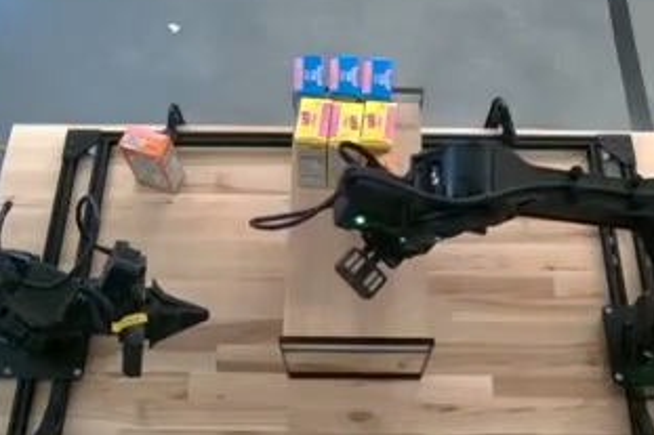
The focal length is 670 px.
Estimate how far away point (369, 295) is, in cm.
75.6
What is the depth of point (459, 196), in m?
0.616
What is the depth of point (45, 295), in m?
0.687
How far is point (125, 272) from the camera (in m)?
0.749
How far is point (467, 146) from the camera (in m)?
0.624
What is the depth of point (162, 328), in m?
0.806
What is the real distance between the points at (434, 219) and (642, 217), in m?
0.199
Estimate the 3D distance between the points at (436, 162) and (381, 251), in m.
0.142
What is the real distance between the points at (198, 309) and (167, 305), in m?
0.038
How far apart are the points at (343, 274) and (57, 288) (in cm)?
30.3
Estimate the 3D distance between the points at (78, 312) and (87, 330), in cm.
2.6
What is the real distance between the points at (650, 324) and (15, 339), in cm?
85.1
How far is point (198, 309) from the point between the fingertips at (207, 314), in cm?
1.3
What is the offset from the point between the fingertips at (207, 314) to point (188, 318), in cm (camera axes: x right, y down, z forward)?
-2.0, 0.3, -1.7
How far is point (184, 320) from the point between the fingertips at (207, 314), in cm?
3.1
